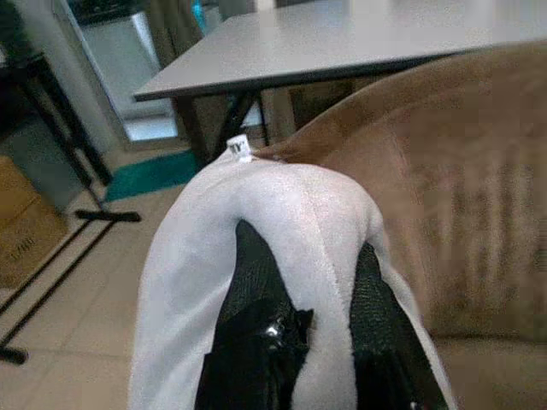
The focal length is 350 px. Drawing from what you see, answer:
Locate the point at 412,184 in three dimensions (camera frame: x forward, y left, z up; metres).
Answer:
(0.410, -0.162, 0.020)

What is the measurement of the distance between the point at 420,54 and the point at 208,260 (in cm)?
50.0

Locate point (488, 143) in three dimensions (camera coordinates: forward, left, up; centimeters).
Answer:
(39.6, -24.3, 6.8)

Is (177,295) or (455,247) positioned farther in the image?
(455,247)

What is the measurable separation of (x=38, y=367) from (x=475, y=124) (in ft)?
4.072

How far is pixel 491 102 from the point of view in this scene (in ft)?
1.306

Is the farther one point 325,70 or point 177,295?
point 325,70

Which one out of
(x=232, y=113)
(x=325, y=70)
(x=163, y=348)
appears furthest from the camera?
(x=232, y=113)

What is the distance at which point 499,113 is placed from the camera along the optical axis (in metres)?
0.394

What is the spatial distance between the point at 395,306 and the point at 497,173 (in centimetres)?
41.0

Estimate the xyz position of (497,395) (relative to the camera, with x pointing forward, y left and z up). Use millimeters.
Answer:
(434, -275, -241)

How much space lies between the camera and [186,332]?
0.106 metres

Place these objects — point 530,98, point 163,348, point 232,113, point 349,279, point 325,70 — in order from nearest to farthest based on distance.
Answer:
point 349,279
point 163,348
point 530,98
point 325,70
point 232,113

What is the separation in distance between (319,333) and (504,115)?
0.436 meters

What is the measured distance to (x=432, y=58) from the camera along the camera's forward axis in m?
0.485

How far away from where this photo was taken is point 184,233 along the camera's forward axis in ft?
0.367

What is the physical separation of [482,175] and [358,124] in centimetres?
15.4

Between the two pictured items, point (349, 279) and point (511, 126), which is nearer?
point (349, 279)

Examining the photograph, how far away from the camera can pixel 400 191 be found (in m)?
0.410

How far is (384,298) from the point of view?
0.062 meters

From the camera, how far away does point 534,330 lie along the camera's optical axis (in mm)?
457

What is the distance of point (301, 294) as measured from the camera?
6.1 centimetres

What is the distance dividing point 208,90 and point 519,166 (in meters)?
0.455
